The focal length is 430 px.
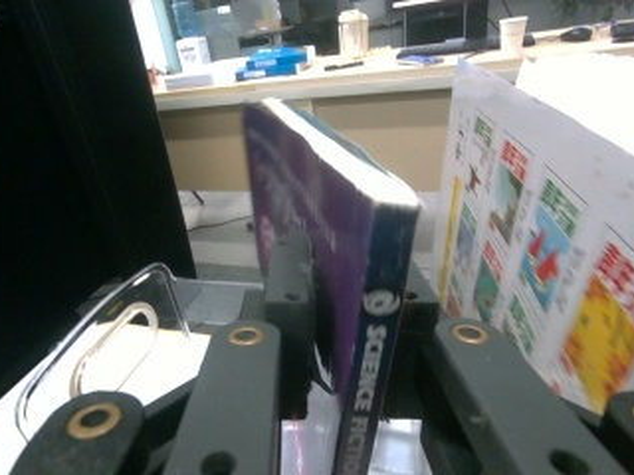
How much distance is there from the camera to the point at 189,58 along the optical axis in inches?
176.50

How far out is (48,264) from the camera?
132.1 cm

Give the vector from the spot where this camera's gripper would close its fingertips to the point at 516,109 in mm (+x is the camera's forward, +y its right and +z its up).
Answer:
(19, 57, 45)

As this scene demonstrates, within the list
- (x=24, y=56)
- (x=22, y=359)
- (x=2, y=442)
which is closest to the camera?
(x=2, y=442)

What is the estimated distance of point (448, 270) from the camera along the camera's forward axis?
0.211 metres

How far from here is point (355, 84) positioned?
1381 mm

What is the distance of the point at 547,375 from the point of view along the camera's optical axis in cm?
10.6

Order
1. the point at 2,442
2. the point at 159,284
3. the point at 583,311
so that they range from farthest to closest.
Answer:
1. the point at 2,442
2. the point at 159,284
3. the point at 583,311

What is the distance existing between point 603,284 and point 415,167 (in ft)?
4.714

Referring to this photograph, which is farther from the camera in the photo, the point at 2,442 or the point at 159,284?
the point at 2,442

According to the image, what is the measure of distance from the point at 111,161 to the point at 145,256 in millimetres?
359

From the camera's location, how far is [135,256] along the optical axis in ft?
4.929

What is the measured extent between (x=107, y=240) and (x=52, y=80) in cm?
53.8

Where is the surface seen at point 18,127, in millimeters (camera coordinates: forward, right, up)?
(1172, -845, 312)

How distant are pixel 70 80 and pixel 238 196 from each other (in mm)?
1329

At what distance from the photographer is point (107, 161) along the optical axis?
132.9 centimetres

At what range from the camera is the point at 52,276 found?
1.337m

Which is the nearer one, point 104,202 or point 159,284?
point 159,284

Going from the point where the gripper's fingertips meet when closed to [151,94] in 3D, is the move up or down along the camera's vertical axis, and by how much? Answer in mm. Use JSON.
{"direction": "up", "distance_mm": 439}

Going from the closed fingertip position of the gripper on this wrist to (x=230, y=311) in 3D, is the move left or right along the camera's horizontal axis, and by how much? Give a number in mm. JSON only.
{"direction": "left", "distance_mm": 67}

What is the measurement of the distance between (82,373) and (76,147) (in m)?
1.246

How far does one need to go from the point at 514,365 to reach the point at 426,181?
1482 millimetres

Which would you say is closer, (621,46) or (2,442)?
(2,442)

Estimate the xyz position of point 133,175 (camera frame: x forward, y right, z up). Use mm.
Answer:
(1368, -595, 203)

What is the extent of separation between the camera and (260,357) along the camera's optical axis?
0.208 ft

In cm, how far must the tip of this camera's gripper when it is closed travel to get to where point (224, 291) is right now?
21.7

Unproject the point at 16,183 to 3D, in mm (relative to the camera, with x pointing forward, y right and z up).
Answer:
(1190, -864, 157)
